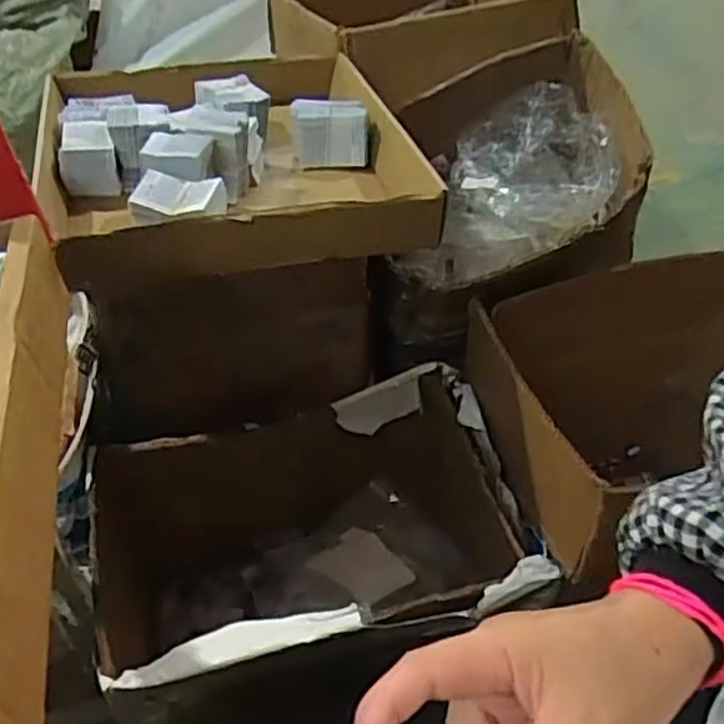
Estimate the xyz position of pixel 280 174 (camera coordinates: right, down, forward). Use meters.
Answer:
(-0.090, -0.205, 0.816)

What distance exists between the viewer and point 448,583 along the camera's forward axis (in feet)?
2.893

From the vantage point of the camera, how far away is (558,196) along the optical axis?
820 millimetres

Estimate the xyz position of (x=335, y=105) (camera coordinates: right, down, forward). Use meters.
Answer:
(-0.030, -0.279, 0.815)

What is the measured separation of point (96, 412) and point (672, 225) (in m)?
1.394

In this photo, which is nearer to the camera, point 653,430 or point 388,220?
point 388,220

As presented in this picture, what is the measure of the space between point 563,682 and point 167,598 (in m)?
0.816

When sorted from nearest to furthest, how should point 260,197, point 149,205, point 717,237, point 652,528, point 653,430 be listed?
1. point 652,528
2. point 149,205
3. point 260,197
4. point 653,430
5. point 717,237

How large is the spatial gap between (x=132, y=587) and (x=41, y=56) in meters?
0.856

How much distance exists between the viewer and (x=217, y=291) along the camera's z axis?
74.4cm

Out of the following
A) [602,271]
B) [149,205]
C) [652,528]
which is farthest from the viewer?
[602,271]

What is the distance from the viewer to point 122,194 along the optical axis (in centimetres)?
76.7

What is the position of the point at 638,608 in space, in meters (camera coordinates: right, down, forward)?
(0.109, 0.097, 0.302)

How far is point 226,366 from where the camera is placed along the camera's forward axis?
0.842m

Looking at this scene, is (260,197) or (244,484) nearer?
(260,197)

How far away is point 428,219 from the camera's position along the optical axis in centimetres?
68.1

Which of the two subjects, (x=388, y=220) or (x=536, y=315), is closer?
(x=388, y=220)

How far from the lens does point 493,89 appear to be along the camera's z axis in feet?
3.103

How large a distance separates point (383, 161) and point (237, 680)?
1.792 feet

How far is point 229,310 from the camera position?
30.39 inches

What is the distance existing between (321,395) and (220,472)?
0.517 ft

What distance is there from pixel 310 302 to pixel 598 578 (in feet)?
1.289

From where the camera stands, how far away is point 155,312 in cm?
76.4
